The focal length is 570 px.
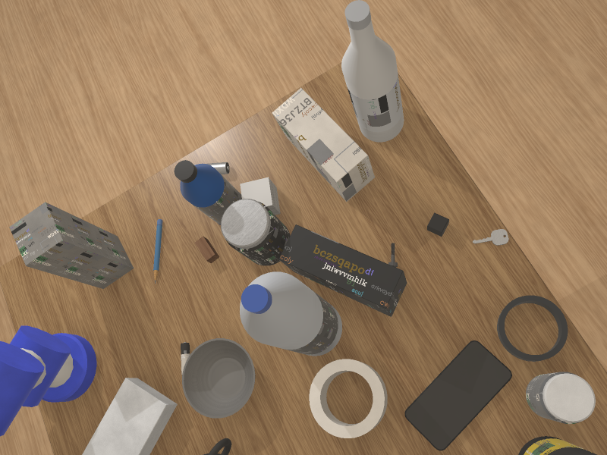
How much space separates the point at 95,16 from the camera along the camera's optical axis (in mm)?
1997

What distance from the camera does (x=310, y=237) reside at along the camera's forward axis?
0.83 meters

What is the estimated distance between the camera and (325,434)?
0.85 metres

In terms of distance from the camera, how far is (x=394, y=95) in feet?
2.72

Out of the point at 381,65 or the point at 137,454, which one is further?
the point at 137,454

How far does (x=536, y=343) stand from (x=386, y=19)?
1.22 m

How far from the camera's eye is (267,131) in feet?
3.30

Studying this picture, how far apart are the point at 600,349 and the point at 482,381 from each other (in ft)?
2.34

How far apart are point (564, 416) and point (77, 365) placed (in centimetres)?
72.8

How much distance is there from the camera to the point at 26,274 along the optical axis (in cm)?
104.1

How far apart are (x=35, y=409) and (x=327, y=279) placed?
125.3cm

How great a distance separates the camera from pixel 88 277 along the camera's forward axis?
36.69 inches

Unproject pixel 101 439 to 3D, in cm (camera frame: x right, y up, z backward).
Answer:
(-31.5, -33.0, -88.2)

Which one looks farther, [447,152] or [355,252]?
[447,152]

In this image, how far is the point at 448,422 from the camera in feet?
2.64

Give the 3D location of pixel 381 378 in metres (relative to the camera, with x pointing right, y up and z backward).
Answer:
(0.116, -0.225, -0.846)
